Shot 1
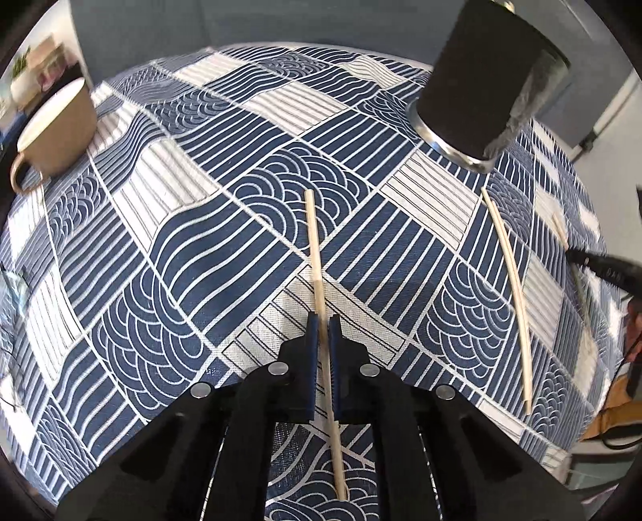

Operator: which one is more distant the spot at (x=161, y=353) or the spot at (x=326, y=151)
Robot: the spot at (x=326, y=151)
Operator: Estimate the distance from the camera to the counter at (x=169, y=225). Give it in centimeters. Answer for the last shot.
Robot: 13.6 centimetres
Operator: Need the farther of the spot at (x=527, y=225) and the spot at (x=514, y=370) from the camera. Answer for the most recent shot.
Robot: the spot at (x=527, y=225)
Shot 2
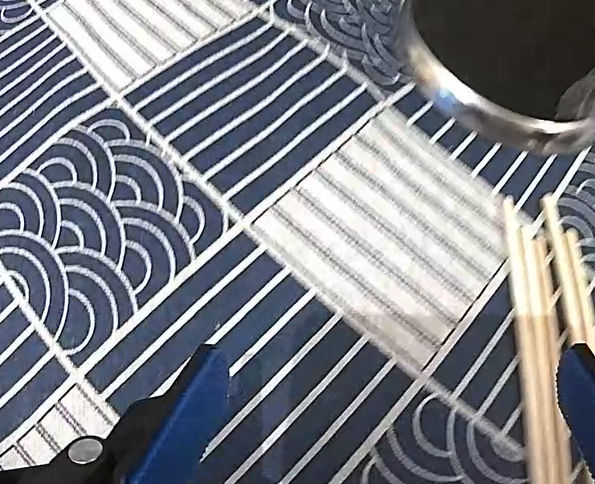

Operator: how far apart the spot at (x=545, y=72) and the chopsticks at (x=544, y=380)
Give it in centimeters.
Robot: 10.9 centimetres
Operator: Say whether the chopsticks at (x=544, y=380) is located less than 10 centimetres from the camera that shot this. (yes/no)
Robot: no
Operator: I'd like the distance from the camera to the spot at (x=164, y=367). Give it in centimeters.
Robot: 14.2 centimetres
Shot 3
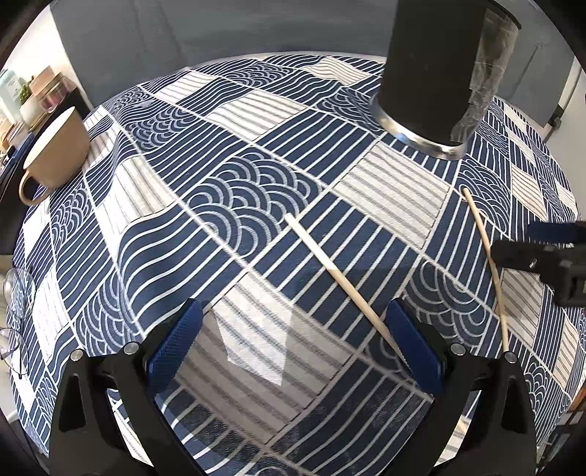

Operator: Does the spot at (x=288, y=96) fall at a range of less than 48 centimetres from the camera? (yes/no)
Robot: yes
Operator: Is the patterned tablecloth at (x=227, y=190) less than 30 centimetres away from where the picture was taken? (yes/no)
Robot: yes
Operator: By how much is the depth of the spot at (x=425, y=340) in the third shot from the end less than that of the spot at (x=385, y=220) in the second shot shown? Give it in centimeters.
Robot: 3.3 centimetres
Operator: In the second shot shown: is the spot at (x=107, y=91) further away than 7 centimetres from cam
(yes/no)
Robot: yes
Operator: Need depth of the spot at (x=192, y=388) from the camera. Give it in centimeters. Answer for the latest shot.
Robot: 9.4 centimetres
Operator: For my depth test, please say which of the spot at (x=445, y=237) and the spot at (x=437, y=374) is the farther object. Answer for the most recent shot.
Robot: the spot at (x=445, y=237)
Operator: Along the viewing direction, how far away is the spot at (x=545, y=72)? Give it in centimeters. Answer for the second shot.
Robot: 15.4 centimetres
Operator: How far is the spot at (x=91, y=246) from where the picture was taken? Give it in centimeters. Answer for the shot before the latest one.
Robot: 15.5 centimetres
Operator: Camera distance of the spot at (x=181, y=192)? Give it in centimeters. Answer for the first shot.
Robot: 14.5 centimetres
